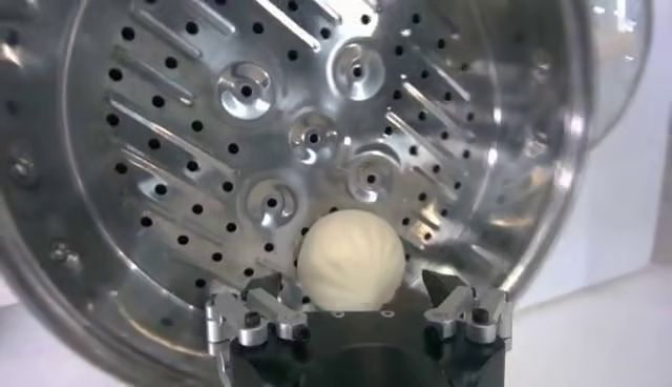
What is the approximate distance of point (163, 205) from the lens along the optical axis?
21.4 centimetres

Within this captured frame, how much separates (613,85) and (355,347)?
20.93 inches

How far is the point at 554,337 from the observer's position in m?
0.476

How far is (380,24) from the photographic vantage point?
8.75 inches

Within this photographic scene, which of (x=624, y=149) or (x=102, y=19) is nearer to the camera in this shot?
(x=102, y=19)

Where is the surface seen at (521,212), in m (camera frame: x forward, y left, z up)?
(0.230, -0.122, -0.009)

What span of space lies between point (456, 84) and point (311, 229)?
147 mm

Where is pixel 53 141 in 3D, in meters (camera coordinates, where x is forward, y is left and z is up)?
(0.175, 0.146, 0.030)

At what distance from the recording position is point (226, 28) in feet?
0.651

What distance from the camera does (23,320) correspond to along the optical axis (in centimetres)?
34.6

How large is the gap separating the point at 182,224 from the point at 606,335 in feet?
1.808

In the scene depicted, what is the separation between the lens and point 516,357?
45.5cm

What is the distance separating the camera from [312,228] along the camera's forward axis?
0.249m

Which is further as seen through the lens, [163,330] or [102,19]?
[163,330]

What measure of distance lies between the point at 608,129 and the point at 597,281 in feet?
0.811

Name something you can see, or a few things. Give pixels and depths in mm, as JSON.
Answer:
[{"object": "perforated tray", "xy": [211, 137], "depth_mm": 212}]

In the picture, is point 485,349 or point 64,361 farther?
point 64,361

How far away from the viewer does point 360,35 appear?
221 mm
